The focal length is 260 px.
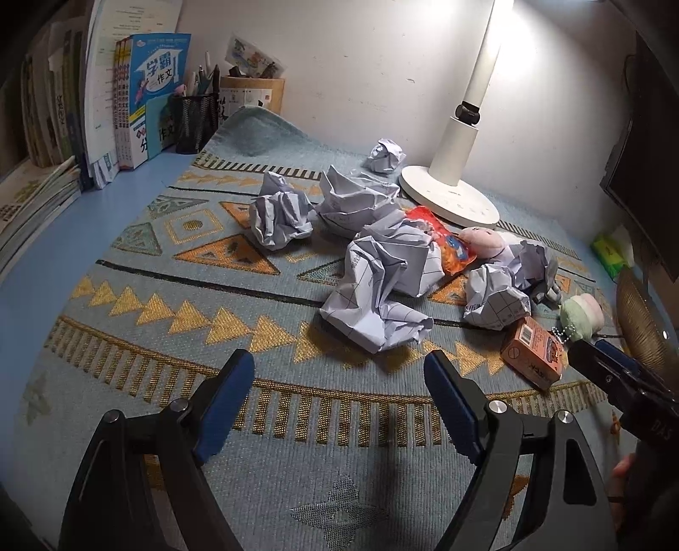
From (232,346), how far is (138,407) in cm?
6.6

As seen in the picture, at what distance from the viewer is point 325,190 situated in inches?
7.38

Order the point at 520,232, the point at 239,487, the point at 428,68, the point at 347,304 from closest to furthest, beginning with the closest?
the point at 239,487 < the point at 347,304 < the point at 428,68 < the point at 520,232

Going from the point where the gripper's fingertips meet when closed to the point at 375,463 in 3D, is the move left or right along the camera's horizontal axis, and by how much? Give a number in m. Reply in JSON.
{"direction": "right", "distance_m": 0.019}

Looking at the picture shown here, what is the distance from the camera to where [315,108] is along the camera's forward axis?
0.33 meters

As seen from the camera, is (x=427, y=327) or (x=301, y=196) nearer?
(x=427, y=327)

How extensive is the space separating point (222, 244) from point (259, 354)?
0.10 meters

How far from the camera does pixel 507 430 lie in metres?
0.06

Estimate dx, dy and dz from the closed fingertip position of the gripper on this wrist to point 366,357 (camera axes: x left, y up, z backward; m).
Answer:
(-0.017, -0.008, -0.014)

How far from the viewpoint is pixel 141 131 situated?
0.24 metres

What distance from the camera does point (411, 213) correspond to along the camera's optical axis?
227 millimetres

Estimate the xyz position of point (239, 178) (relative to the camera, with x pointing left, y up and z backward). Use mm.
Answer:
(111, 119, -266)

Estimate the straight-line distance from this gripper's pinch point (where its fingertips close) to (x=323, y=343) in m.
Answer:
0.02

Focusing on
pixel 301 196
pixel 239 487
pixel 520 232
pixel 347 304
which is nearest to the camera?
pixel 239 487

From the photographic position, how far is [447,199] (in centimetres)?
29.1

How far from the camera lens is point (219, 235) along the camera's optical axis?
0.19m

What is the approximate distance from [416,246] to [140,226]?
0.761 feet

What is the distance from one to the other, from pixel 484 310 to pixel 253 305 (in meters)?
0.15

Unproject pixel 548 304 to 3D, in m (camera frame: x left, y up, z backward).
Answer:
(-0.233, -0.023, -0.218)

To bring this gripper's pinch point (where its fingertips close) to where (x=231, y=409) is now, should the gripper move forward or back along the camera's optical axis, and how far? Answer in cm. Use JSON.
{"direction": "back", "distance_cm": 4.6}

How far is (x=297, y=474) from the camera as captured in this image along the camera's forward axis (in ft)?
0.31

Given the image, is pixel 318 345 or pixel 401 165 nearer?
pixel 318 345

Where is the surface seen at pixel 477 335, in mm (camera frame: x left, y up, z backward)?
(-103, -38, -170)

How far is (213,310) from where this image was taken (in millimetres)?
146

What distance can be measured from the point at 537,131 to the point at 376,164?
0.32 metres

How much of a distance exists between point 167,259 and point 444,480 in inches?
8.99
